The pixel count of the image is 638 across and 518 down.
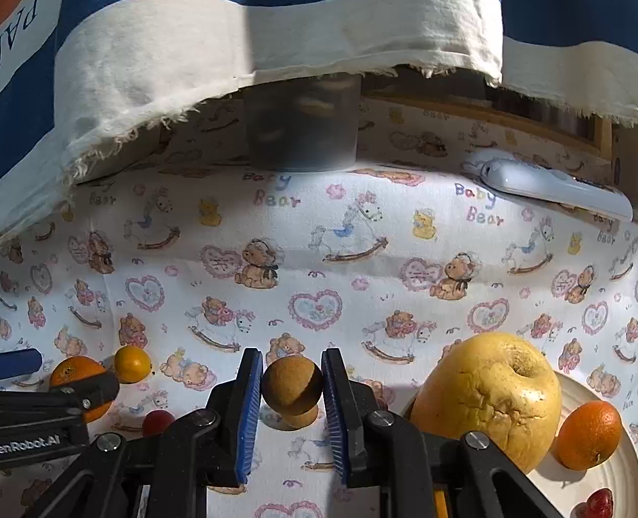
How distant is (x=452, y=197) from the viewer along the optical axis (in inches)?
7.18

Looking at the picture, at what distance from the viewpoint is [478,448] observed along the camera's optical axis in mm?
63

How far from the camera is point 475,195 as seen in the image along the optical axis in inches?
7.15

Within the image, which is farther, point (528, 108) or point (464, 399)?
point (528, 108)

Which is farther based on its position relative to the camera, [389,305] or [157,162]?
[157,162]

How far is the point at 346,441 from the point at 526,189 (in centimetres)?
18.8

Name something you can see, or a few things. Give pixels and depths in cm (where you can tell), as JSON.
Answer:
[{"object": "cream plate", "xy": [621, 511]}, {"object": "white remote control", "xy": [554, 189], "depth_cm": 16.7}]

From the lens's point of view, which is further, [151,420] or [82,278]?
[82,278]

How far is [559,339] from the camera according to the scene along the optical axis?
21.9 centimetres

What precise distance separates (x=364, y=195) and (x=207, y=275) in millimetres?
117

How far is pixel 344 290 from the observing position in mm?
208

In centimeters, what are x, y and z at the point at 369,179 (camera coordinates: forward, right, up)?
(18.5, 3.1, 4.8)

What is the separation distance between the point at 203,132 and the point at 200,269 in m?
0.15

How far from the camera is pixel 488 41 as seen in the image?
4.04 inches

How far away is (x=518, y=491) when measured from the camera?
4.7 centimetres

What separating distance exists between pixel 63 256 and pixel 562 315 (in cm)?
43.7

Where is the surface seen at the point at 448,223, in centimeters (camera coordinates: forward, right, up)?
(18.5, 8.1, 2.3)

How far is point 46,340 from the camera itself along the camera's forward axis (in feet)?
0.72
